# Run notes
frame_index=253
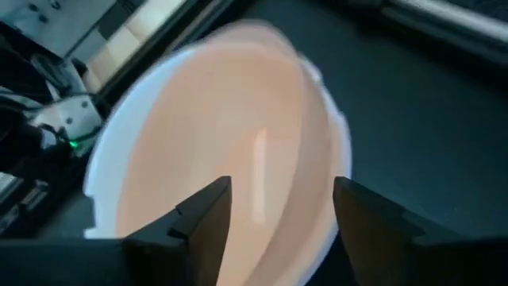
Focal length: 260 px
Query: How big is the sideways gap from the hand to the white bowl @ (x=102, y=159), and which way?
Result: 12 centimeters to the left.
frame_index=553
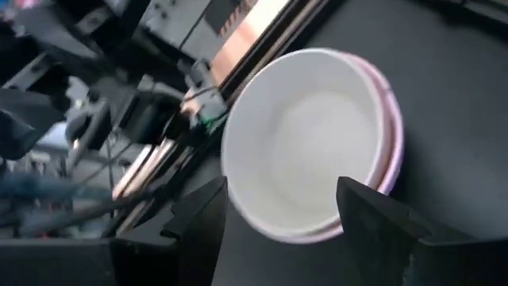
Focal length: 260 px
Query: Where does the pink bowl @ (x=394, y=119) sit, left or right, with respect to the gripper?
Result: Right.
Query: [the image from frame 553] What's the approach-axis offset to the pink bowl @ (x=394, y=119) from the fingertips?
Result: 9 centimeters.
